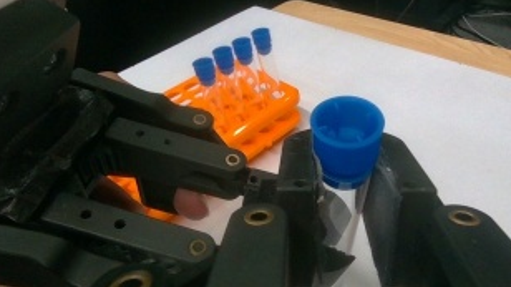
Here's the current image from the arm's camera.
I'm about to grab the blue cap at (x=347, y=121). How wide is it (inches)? roughly 0.5 in
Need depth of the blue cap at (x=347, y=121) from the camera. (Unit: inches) Somewhere near 2.8 in.
